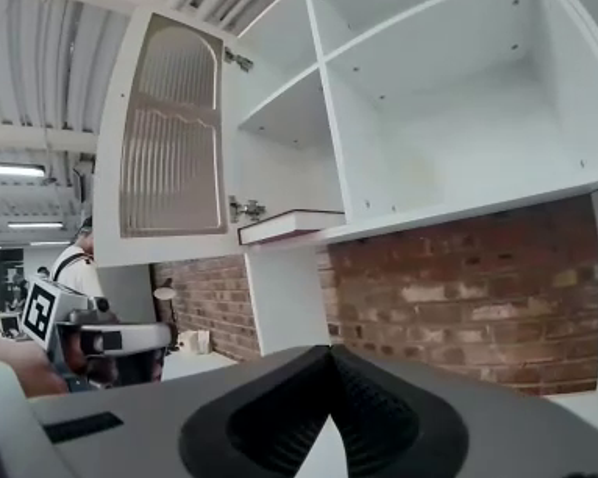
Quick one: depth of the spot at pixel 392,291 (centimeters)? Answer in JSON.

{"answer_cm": 62.3}

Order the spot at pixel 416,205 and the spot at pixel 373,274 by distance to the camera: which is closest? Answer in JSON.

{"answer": "spot at pixel 416,205"}

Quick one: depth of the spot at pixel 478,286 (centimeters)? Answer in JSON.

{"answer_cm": 46.6}

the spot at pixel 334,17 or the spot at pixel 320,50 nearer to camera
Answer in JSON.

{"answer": "spot at pixel 320,50"}

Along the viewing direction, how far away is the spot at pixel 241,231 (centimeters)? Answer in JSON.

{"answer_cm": 48.2}

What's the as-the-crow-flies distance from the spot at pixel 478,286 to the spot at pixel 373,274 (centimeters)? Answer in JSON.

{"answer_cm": 28.7}

